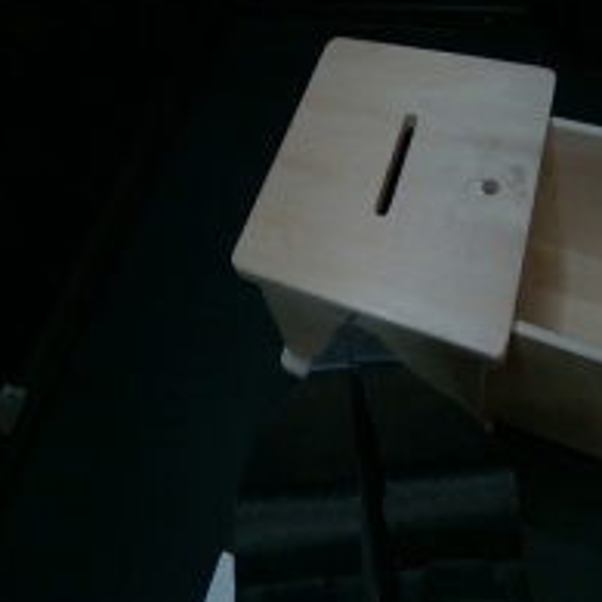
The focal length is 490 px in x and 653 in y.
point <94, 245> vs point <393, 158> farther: Point <94, 245>.
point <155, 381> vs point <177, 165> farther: Point <177, 165>.
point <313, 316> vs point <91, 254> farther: Point <91, 254>.
